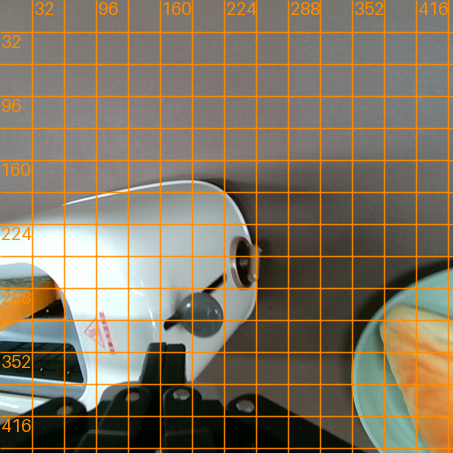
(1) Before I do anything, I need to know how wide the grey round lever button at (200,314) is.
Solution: around 2.4 centimetres
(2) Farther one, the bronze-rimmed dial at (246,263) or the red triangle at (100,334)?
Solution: the bronze-rimmed dial
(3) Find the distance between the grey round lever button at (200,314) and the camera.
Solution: around 19.5 centimetres
